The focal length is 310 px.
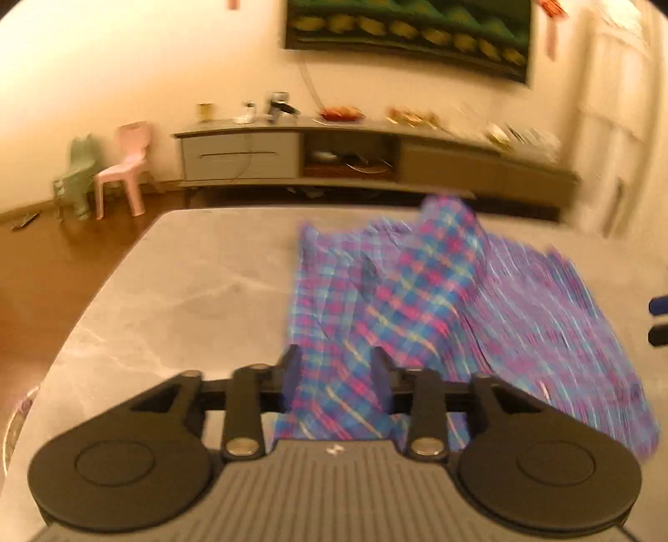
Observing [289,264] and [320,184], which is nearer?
[289,264]

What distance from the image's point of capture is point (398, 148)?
1381 millimetres

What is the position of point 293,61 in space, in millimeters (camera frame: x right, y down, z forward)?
(-242, -1191, 1370)

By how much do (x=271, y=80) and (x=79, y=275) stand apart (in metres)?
1.414

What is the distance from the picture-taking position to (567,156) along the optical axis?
155.1 cm

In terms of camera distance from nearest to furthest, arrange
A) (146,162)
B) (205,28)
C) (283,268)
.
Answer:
(283,268)
(205,28)
(146,162)

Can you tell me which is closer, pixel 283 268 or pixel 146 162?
pixel 283 268

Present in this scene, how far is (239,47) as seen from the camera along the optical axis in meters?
1.296

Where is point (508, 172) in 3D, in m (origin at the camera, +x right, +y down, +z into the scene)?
(0.890, -0.565, 1.375)

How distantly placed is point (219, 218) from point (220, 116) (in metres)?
1.479

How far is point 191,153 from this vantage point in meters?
1.375

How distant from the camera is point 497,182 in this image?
4.661 feet

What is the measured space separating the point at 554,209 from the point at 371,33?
1.441m

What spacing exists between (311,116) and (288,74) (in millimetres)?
282

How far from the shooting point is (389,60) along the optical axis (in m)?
1.357

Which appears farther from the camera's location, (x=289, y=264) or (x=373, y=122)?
(x=373, y=122)

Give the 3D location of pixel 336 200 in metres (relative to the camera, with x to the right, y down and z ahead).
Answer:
(-0.006, -0.438, 1.659)

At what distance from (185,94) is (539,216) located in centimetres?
224.9

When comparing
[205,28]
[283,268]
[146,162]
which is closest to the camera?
[283,268]

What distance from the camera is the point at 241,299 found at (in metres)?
0.330

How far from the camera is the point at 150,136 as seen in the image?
158.2 centimetres

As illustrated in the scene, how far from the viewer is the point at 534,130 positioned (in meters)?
1.520

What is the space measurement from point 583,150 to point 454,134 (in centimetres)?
89.1
